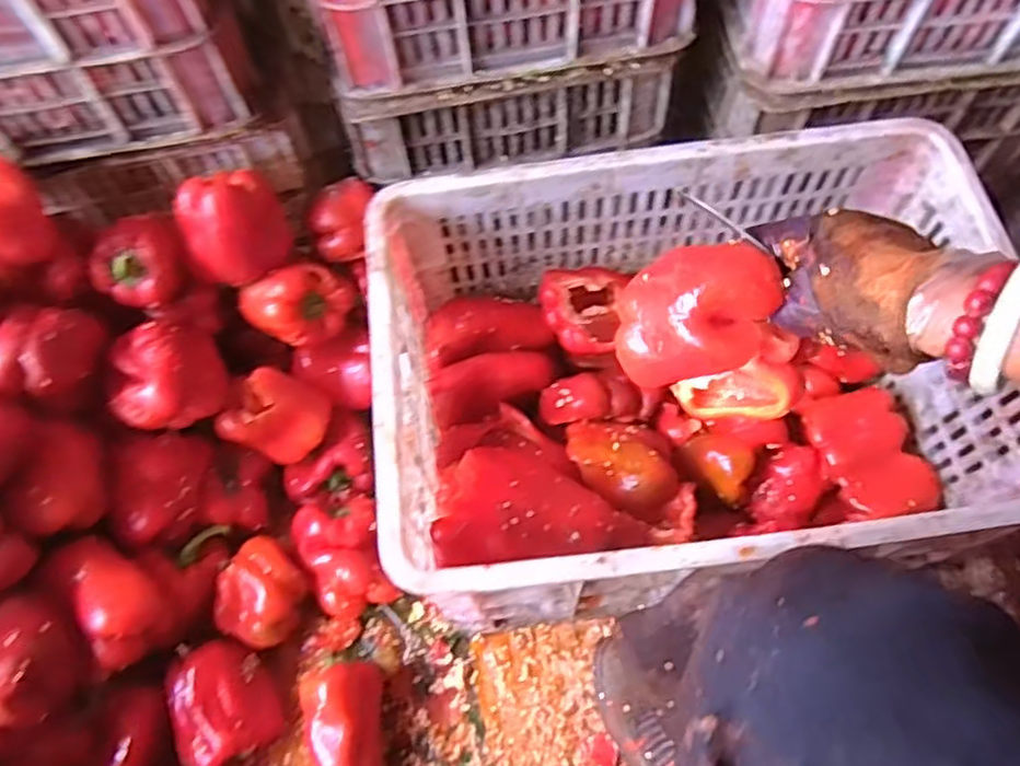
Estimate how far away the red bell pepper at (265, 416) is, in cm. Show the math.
Endpoints: (235, 388), (327, 431)
Real size ~ 10.6 cm
Apparent size = sqrt((327 - 235)**2 + (431 - 388)**2) = 102 px
Focal length ~ 720 px
Depth = focal length * real size / apparent size = 720 * 10.6 / 102 = 74.8 cm
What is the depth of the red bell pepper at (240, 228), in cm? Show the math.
Endpoints: (206, 175), (252, 283)
Real size ~ 11.6 cm
Apparent size = sqrt((252 - 206)**2 + (283 - 175)**2) = 117 px
Depth = focal length * real size / apparent size = 720 * 11.6 / 117 = 71.4 cm
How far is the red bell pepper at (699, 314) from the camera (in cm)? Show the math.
Endpoints: (617, 300), (784, 300)
Real size ~ 10.6 cm
Apparent size = 784 - 617 = 167 px
Depth = focal length * real size / apparent size = 720 * 10.6 / 167 = 45.7 cm
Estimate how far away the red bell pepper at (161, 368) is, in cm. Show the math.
Endpoints: (107, 378), (230, 377)
Real size ~ 12.0 cm
Apparent size = sqrt((230 - 107)**2 + (378 - 377)**2) = 123 px
Depth = focal length * real size / apparent size = 720 * 12.0 / 123 = 70.2 cm
